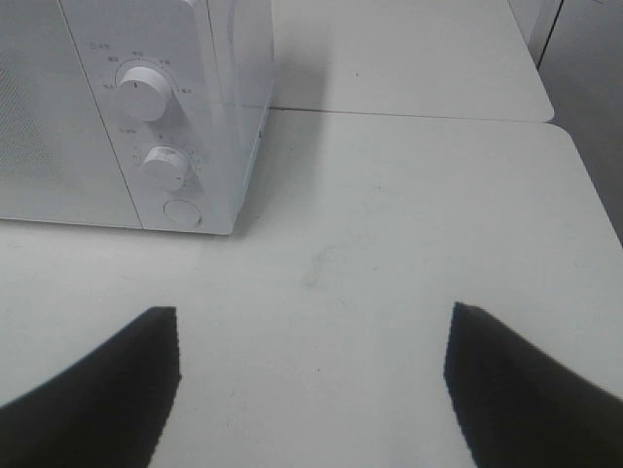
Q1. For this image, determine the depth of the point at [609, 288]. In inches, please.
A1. Approximately 18.8 inches

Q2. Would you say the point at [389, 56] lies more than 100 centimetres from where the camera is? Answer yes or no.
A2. No

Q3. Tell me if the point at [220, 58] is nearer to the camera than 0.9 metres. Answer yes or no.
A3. Yes

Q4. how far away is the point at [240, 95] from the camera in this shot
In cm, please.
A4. Approximately 48.2 centimetres

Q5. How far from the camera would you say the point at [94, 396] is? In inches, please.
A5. Approximately 3.1 inches

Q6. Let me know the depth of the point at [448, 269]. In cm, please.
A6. Approximately 48.9 centimetres

